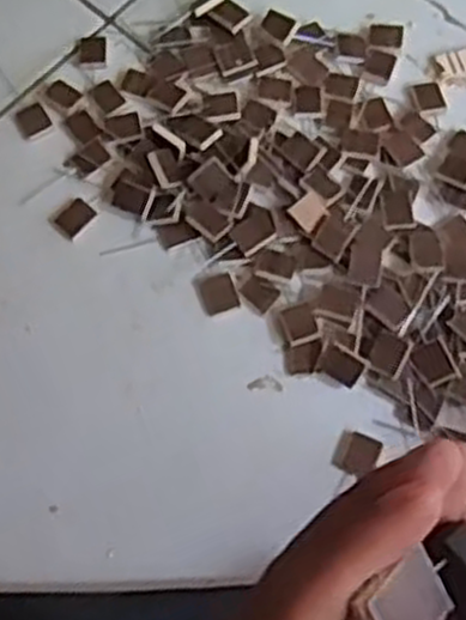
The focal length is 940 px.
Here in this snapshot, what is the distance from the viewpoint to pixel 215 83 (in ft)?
2.055

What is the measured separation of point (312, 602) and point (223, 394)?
34.3cm

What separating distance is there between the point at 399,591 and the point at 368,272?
0.361 metres

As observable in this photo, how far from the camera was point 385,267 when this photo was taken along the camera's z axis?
1.926ft

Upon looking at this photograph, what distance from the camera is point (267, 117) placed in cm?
61.4

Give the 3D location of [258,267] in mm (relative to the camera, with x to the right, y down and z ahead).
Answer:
(16, -27, 588)

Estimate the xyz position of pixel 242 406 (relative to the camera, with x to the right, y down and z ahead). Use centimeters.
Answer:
(0.6, 5.6, 57.1)

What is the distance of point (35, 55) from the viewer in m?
0.633

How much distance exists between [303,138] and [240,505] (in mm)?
231

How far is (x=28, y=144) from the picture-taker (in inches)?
24.18

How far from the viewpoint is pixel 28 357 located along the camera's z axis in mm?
573

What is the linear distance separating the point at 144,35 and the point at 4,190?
14.8 centimetres

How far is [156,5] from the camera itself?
2.115 ft

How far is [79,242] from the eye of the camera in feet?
1.954

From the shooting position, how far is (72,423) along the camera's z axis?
56.2 centimetres

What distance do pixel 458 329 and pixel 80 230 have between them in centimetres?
24.2

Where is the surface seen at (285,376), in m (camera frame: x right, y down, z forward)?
(0.031, 0.038, 0.573)
